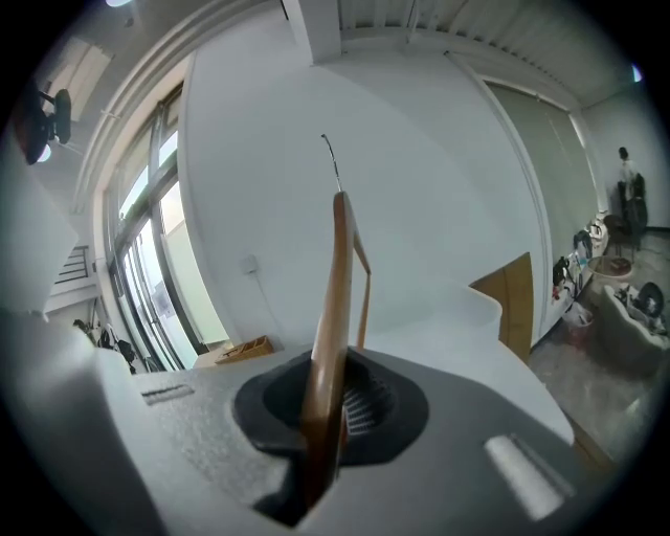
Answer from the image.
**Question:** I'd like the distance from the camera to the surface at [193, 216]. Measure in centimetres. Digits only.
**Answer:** 80.7

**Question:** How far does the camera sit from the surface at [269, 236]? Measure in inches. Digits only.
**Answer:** 31.2

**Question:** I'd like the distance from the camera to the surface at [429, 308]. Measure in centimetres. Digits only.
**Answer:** 73.2

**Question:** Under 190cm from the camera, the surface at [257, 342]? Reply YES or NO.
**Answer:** YES.

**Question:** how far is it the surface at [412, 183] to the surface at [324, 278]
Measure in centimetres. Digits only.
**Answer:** 66.9

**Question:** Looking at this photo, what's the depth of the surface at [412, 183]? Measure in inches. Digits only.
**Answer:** 27.6

